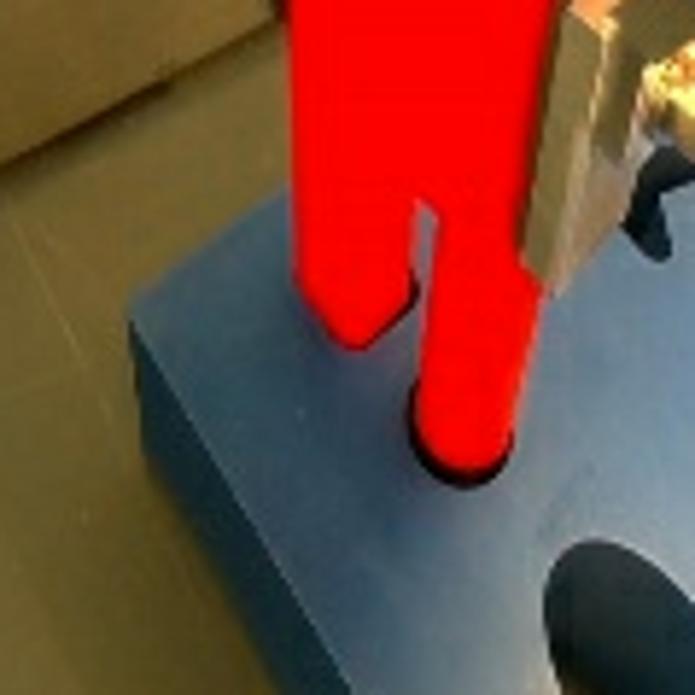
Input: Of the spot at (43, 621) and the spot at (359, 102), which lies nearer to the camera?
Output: the spot at (359, 102)
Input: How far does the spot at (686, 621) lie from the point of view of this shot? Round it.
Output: about 18 centimeters
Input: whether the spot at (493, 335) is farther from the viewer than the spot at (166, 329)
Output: no
